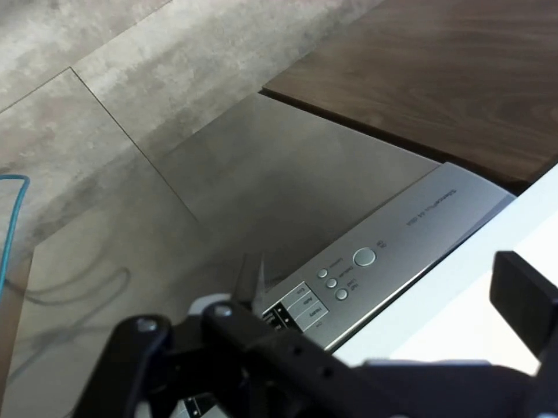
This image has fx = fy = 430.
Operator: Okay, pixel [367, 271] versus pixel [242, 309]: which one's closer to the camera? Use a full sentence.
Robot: Between pixel [242, 309] and pixel [367, 271], the nearer to the camera turns out to be pixel [242, 309].
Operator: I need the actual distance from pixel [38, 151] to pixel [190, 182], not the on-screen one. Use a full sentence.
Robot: Going straight from pixel [38, 151] to pixel [190, 182] covers 39.7cm.
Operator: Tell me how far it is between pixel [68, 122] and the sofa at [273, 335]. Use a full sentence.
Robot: This image doesn't seem to have a sofa in it.
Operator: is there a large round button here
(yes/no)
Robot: Yes.
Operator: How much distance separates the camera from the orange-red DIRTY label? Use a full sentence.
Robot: I can't spot any orange-red DIRTY label.
